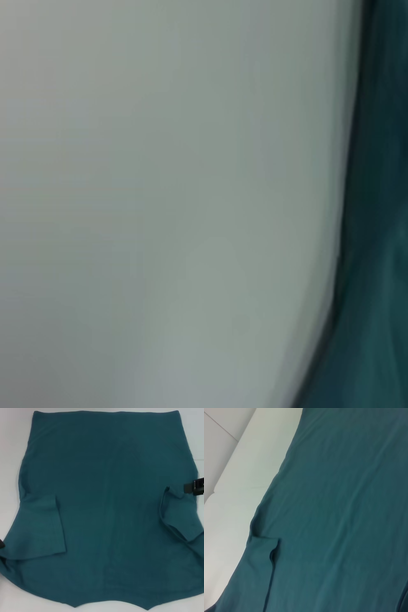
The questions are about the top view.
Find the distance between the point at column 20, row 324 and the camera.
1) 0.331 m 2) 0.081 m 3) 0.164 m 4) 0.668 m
3)
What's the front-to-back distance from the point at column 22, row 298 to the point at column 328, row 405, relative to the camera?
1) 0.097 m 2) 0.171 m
1)
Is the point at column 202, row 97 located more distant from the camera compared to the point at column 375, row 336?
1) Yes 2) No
2)
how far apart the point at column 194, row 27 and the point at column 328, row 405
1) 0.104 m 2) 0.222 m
1)
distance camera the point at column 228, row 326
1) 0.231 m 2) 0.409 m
1)
